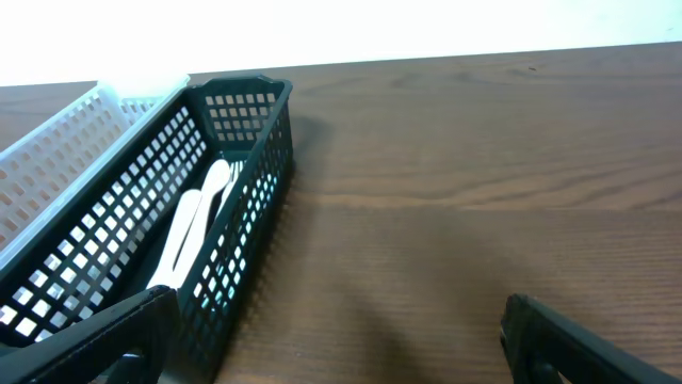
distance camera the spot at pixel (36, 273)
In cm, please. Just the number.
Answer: 22.5
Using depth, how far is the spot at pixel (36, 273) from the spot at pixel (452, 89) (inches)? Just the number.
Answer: 18.9
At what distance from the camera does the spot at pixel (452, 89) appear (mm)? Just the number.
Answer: 480
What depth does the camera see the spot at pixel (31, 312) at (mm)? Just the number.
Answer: 214
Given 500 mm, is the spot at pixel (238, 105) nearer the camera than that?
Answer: yes
